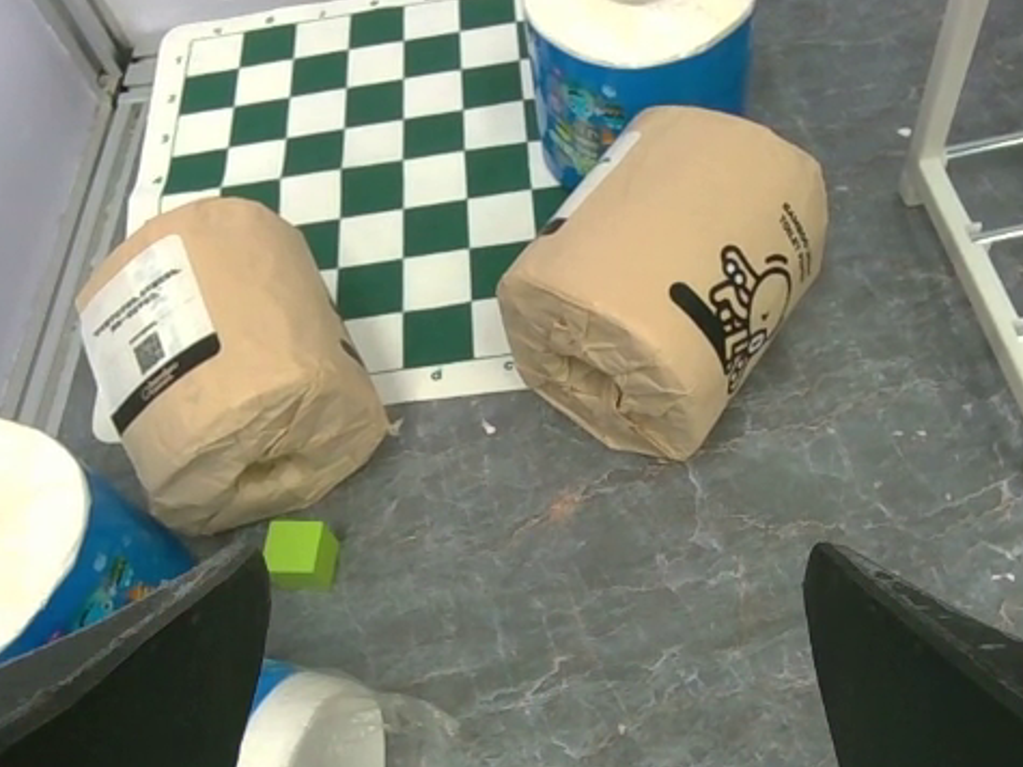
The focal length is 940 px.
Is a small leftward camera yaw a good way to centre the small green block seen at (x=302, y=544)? yes
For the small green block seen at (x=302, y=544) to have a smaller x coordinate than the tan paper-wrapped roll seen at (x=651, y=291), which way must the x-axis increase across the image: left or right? right
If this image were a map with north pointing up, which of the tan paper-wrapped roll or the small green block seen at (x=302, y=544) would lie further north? the tan paper-wrapped roll
